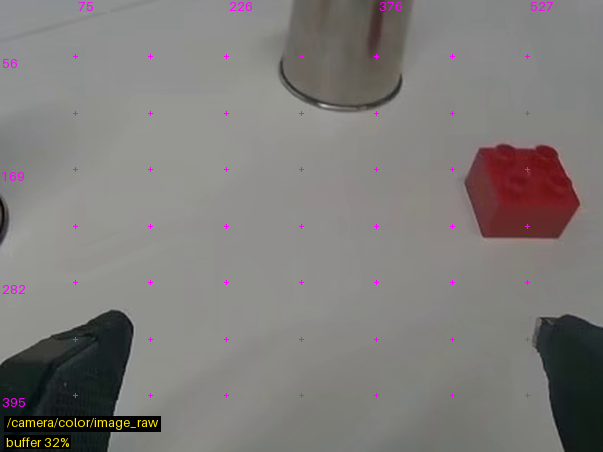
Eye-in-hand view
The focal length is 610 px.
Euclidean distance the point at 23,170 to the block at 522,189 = 19.0 cm
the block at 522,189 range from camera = 22.2 cm
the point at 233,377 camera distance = 18.2 cm
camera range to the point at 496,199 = 22.3 cm
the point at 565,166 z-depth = 26.4 cm
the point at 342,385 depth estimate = 18.1 cm
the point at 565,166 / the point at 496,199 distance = 6.1 cm
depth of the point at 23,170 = 23.8 cm
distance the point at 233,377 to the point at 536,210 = 12.5 cm
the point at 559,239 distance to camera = 23.4 cm
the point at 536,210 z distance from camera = 22.3 cm
